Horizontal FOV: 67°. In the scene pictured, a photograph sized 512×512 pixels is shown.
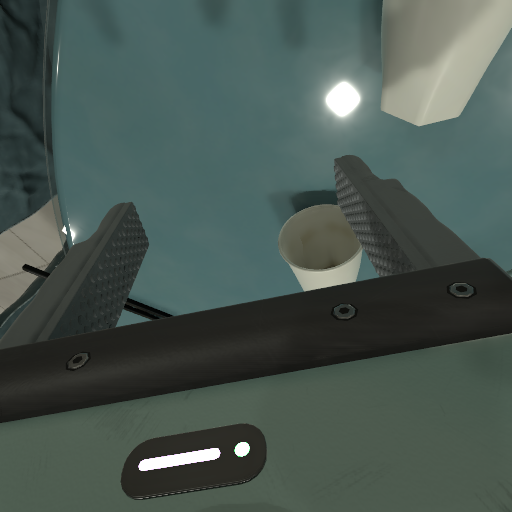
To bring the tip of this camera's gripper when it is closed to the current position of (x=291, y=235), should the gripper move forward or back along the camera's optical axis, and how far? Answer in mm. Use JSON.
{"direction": "forward", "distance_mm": 138}

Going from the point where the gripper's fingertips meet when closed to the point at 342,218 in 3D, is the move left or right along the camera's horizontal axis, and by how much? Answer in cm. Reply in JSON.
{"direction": "right", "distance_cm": 8.0}

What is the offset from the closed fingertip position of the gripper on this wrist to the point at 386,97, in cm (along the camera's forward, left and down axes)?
(2.3, -7.9, -6.0)

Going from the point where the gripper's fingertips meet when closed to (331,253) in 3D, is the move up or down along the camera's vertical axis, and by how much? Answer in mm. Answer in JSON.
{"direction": "down", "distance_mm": 23}

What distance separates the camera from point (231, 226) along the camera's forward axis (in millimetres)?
360

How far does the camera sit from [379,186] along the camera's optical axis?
13.7cm

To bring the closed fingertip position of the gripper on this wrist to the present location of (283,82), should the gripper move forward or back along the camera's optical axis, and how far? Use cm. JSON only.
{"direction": "forward", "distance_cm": 7.0}

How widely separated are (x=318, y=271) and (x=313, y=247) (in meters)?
0.070

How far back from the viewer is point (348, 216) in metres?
0.163

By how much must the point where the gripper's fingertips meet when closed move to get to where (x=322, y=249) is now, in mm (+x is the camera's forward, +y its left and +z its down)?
(164, -69, 19)

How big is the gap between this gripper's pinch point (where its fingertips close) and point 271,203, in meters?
0.148

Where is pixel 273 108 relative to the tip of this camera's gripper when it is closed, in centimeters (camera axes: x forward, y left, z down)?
(8.4, -2.1, -7.7)

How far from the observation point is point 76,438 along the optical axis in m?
0.057

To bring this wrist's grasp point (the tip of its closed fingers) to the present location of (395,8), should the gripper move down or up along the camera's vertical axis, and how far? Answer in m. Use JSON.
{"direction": "up", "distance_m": 0.084}

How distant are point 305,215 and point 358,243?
0.049 metres

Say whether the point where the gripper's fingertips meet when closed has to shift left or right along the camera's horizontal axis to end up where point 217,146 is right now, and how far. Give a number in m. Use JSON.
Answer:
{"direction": "left", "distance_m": 0.021}

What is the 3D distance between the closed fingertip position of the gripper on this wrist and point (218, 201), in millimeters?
162

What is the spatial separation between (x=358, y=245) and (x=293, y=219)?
5.7 cm

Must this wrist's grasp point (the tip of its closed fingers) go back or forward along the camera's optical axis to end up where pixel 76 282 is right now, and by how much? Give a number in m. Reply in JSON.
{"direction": "back", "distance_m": 0.060}

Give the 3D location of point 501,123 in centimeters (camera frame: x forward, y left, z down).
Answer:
(23.9, -15.2, -8.2)
